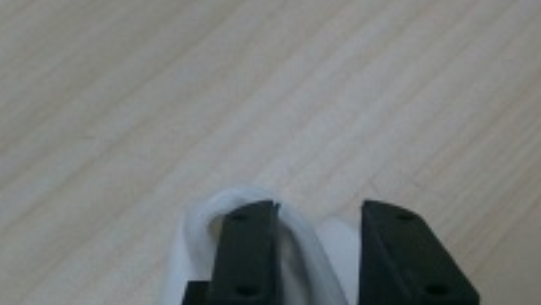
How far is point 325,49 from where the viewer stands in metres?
0.18

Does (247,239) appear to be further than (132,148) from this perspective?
No

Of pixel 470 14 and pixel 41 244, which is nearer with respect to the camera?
pixel 41 244

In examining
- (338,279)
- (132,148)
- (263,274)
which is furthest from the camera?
(132,148)

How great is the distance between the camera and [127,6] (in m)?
0.19

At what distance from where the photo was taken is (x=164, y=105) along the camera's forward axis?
0.573 ft

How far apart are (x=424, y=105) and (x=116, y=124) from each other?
0.09 m

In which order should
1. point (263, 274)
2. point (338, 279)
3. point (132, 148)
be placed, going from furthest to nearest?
point (132, 148) > point (338, 279) > point (263, 274)

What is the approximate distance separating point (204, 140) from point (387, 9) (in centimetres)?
7.1

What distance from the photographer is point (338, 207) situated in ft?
0.54

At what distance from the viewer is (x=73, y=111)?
17.4cm

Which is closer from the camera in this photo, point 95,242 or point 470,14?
point 95,242

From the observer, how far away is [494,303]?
0.15 metres

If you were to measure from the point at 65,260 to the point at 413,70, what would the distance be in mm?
116

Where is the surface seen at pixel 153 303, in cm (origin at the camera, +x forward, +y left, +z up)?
(15.3, 3.1, -4.1)

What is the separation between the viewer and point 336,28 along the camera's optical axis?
0.18 metres

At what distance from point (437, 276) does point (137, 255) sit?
0.10 meters

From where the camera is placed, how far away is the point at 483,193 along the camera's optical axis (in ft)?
0.54

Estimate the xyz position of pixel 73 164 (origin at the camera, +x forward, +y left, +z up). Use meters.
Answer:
(0.168, 0.056, -0.004)

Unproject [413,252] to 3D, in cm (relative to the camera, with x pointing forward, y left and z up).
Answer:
(8.7, -2.2, -1.5)

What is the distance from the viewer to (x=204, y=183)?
0.544ft

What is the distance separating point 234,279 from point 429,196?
3.89 inches
